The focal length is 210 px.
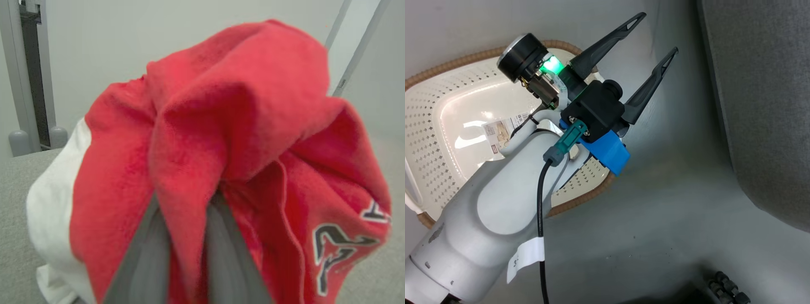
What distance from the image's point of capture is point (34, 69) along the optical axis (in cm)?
39.9

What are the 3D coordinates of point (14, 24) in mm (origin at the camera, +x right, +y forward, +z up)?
(-348, 343, 237)

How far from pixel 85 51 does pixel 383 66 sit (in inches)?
35.03

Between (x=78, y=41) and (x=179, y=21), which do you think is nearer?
(x=78, y=41)

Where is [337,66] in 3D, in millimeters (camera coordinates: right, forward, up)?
(517, 808, 328)

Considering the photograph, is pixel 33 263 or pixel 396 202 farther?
pixel 396 202

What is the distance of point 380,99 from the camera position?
707mm

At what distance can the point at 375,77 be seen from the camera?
0.711m

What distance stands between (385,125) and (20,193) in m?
0.947

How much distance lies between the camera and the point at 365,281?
0.172m

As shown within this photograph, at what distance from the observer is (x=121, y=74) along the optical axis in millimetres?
508

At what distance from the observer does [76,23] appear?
397mm

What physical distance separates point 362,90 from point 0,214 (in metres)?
0.988

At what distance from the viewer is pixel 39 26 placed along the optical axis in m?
0.366

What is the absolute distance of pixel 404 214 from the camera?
26.6cm

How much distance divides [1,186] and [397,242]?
415 mm

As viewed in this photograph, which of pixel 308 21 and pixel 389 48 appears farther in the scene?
pixel 308 21

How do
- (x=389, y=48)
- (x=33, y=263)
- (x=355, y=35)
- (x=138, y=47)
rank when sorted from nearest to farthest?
(x=33, y=263) → (x=138, y=47) → (x=389, y=48) → (x=355, y=35)

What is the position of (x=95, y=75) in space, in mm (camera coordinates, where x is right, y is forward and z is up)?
(-256, 474, 183)

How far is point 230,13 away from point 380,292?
666mm

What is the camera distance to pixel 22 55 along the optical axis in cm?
37.5

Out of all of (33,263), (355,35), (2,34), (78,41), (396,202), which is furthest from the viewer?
(355,35)

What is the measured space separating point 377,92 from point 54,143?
100.6 cm
